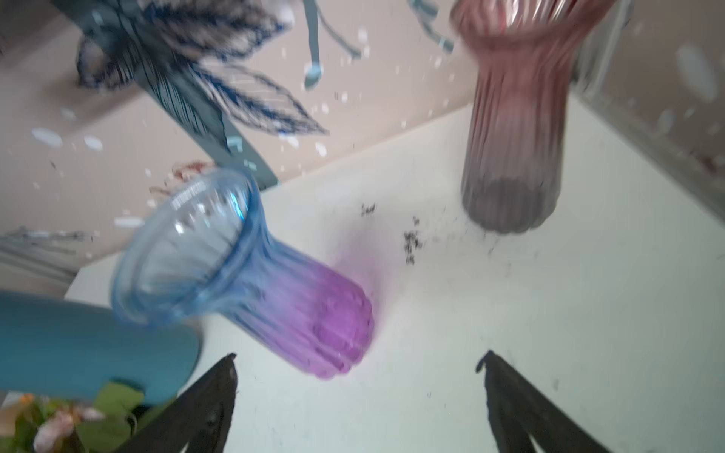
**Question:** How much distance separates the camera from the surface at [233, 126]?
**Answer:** Approximately 453 mm.

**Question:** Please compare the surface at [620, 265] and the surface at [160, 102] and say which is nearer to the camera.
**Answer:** The surface at [620, 265].

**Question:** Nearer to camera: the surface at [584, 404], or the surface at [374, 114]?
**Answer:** The surface at [584, 404].

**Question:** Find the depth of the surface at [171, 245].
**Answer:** Approximately 173 mm.

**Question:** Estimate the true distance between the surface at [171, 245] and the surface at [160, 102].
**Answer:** Approximately 369 mm.

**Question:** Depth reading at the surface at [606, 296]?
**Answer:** Approximately 240 mm.

